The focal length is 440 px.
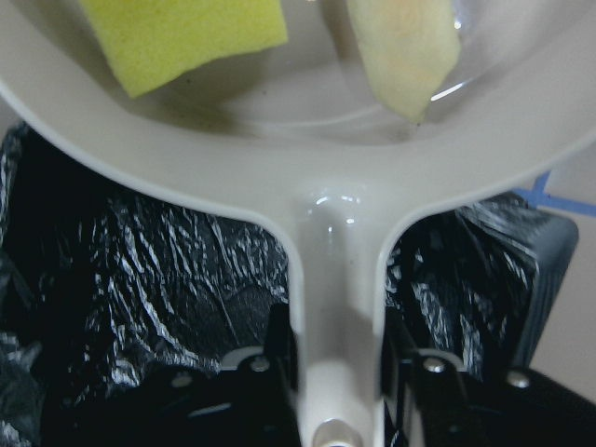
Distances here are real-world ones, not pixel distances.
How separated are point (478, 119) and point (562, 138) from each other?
1.35 inches

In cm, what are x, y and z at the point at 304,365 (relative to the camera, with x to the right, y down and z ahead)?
(-0.1, 4.7, 14.4)

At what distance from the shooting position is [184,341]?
1.007 feet

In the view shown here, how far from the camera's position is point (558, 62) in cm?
15.9

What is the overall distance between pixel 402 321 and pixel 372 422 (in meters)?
0.035

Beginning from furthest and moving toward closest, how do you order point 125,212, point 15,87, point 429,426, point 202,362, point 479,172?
point 202,362
point 125,212
point 479,172
point 15,87
point 429,426

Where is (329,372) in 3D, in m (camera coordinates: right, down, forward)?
(0.008, 0.050, 0.146)

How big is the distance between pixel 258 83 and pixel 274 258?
5.58 inches

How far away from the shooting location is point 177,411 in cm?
9.5

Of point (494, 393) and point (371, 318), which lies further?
point (371, 318)

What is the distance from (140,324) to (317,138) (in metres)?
0.201

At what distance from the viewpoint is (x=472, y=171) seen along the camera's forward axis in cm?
15.1

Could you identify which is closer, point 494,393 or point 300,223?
point 494,393

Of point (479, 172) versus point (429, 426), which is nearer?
point (429, 426)

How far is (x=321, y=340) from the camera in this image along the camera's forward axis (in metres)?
0.144

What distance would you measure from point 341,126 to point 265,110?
1.28 inches

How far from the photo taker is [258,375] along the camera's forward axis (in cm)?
10.7

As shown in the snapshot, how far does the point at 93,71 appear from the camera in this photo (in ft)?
0.532

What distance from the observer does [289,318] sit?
0.466 feet

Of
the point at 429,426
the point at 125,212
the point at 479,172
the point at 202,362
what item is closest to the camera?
the point at 429,426

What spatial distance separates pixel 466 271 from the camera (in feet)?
0.884

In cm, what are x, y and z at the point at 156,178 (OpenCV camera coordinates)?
(-4.9, -1.4, 14.4)
